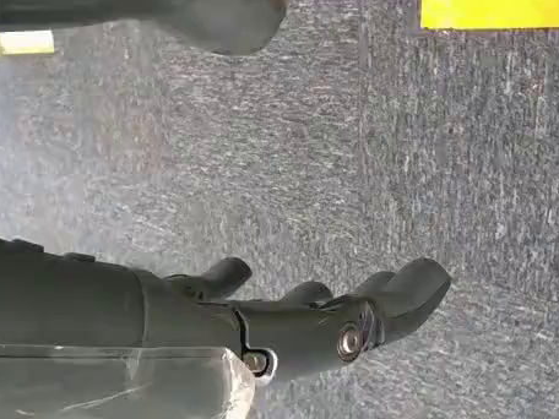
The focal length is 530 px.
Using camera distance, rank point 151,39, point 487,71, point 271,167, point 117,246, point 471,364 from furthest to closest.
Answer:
1. point 117,246
2. point 151,39
3. point 271,167
4. point 471,364
5. point 487,71

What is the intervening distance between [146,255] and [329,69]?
775mm

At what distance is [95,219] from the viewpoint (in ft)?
5.063

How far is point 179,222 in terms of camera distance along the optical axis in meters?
1.200

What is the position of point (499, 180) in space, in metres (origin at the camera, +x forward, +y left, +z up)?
(0.624, -0.264, 0.034)

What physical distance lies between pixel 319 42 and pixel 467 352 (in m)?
0.490

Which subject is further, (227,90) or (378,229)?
(227,90)

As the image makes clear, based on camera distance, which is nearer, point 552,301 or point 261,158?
point 552,301

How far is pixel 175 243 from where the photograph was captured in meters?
1.234

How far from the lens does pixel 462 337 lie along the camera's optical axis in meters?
0.714

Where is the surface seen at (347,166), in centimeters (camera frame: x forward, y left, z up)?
(79.5, -10.3, 6.5)

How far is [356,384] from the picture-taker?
0.898 m

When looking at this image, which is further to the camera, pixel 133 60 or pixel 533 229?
pixel 133 60

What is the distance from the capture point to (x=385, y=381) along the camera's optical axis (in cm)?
84.5

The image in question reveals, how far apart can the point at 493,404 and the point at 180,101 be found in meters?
0.787

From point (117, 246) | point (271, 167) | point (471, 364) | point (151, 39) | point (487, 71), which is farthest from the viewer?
point (117, 246)

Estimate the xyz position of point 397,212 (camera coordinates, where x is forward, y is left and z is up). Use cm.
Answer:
(74.6, -16.8, -0.4)

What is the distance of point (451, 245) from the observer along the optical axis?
69.5cm

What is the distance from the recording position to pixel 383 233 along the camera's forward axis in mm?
775

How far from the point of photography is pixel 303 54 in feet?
2.660

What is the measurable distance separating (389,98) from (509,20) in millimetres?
184

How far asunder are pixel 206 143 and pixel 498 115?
59.7 centimetres

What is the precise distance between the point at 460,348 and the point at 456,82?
36.0cm
